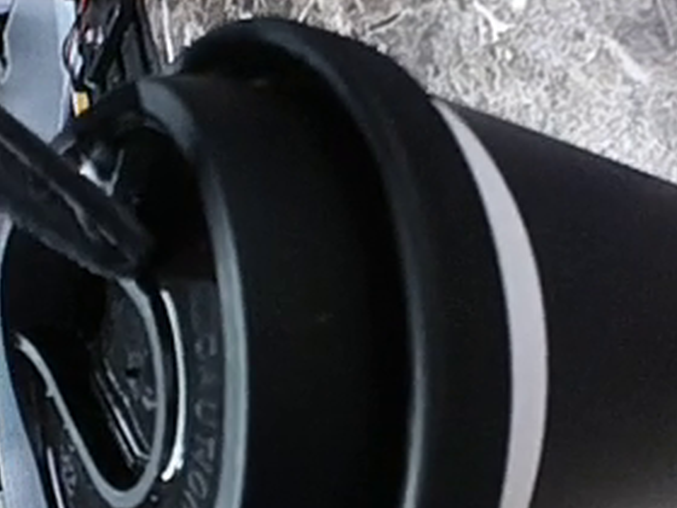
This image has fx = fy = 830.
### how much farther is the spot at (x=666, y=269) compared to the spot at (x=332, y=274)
0.027 meters

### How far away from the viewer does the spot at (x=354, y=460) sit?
0.068 meters

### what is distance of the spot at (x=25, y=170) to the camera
0.073 meters

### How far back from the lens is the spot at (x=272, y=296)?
0.066 meters

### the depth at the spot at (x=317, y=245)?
0.069 meters

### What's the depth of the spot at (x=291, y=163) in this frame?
0.073 meters

